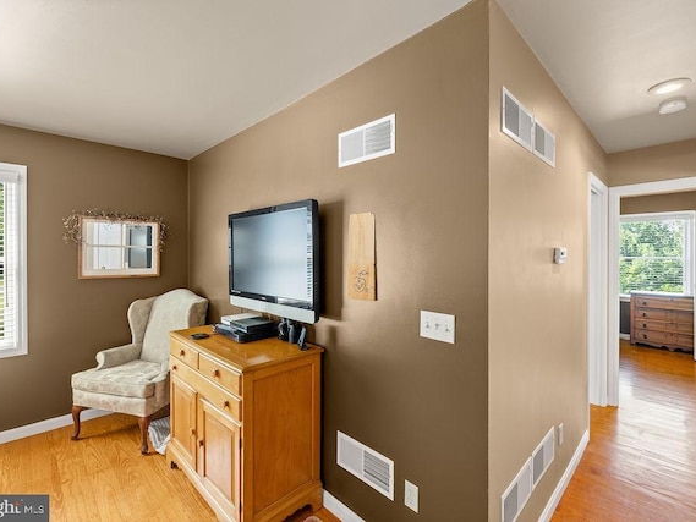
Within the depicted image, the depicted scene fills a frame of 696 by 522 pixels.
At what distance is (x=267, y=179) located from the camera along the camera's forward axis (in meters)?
2.53

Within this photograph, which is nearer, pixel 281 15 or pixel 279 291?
pixel 281 15

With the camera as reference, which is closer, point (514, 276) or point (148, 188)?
point (514, 276)

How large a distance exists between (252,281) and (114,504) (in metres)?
1.51

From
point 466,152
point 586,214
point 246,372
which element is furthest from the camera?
point 586,214

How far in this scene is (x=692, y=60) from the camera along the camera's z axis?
1.76m

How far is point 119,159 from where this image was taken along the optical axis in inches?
129

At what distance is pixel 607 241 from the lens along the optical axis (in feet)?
10.6

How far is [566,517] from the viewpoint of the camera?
1.91 m

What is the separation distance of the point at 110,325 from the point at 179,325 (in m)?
0.80

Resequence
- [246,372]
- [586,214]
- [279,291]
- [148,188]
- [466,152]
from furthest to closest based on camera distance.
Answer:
[148,188] > [586,214] > [279,291] > [246,372] > [466,152]

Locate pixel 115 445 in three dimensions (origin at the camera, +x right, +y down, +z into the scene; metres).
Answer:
(-1.78, 1.42, 2.70)

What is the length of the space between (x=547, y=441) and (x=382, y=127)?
6.31 feet

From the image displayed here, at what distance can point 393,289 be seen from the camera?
1.68 meters

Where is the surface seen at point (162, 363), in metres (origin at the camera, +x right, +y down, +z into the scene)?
(-1.58, 0.87, 2.99)

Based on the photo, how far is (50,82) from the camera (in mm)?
2105

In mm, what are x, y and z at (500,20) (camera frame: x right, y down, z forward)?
(626, -985, 1401)

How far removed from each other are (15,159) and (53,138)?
317mm

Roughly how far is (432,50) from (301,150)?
3.26ft

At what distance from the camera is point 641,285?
18.5 feet

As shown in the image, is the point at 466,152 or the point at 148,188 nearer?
the point at 466,152

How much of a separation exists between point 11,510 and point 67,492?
26 centimetres

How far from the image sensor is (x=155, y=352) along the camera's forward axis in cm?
310
